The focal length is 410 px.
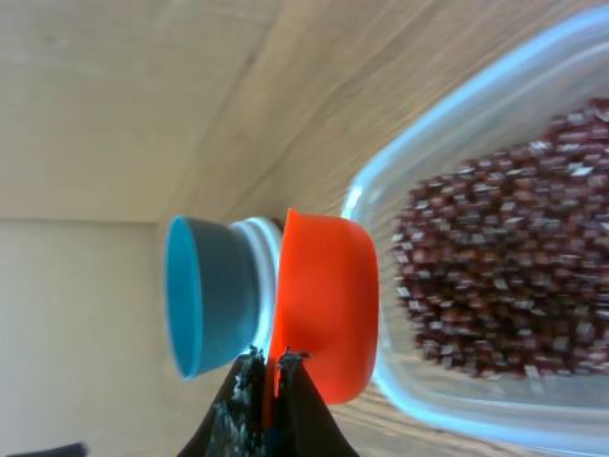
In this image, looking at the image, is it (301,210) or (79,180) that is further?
(79,180)

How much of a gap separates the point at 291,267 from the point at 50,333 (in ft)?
3.696

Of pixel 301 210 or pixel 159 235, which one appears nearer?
pixel 301 210

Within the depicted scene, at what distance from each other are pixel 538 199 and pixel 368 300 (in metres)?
0.093

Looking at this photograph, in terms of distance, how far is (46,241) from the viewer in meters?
1.016

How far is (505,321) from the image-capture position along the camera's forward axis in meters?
0.179

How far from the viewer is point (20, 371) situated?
0.965m

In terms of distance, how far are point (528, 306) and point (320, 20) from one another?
307 mm

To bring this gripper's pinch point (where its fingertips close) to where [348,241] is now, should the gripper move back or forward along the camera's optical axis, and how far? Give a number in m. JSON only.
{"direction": "forward", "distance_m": 0.034}

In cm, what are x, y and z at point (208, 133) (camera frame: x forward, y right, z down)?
(69.8, -16.5, -16.2)

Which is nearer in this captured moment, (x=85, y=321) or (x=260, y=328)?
(x=260, y=328)

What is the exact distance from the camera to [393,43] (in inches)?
11.36

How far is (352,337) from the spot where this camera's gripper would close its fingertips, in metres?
0.030

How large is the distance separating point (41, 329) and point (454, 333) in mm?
1110

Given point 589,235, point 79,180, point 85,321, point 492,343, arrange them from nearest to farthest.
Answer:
point 589,235, point 492,343, point 79,180, point 85,321

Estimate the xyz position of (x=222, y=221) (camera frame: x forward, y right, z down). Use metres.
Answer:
(0.627, -0.126, -0.011)

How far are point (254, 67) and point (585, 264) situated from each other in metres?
0.448

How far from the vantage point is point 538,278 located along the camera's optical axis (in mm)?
172

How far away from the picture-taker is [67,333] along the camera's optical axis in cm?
102.9

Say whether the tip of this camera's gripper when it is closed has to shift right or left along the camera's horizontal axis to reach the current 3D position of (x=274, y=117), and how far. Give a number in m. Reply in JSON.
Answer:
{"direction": "left", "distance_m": 0.028}

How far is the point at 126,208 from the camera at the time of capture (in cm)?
99.0

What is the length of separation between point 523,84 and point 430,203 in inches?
2.83

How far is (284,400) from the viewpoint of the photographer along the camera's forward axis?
0.072 m

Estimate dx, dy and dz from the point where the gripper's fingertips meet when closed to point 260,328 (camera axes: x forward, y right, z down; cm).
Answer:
(30.7, -3.7, 6.3)

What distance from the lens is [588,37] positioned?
116 mm

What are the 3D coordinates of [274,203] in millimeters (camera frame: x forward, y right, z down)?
(461, -34, -28)

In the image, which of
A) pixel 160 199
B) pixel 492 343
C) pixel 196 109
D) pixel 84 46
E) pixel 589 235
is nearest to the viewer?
pixel 589 235
